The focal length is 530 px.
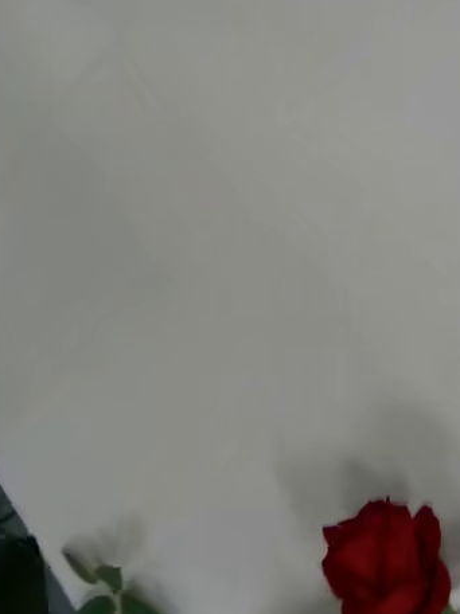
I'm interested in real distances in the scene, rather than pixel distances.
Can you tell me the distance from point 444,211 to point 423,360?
10.7 cm

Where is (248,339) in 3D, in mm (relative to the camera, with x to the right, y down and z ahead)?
(15, 25, 420)

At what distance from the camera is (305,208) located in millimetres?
395

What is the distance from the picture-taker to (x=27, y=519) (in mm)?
514

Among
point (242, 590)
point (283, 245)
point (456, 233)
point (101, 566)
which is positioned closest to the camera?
point (456, 233)

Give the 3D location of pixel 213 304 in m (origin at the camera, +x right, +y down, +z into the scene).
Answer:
(-0.013, -0.002, 0.428)

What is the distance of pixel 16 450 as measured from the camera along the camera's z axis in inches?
20.14

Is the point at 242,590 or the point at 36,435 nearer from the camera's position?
the point at 242,590

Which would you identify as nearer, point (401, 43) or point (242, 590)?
point (401, 43)

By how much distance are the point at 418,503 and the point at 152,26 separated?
428 mm

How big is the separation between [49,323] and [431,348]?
0.327 meters

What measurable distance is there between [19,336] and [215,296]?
0.200 metres

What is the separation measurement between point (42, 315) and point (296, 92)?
29.4 cm

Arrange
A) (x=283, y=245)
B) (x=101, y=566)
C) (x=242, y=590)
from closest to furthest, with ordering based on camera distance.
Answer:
(x=283, y=245) → (x=242, y=590) → (x=101, y=566)

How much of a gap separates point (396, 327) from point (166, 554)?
0.278m

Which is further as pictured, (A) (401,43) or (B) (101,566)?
(B) (101,566)

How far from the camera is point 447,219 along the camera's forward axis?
361 mm

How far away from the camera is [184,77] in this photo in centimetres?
42.0

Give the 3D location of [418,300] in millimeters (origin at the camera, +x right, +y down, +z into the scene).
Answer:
(135, -5, 373)

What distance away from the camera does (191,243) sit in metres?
0.430

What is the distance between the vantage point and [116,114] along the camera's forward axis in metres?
0.445

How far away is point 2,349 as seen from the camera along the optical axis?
50.7 centimetres

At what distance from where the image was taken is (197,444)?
0.444 m
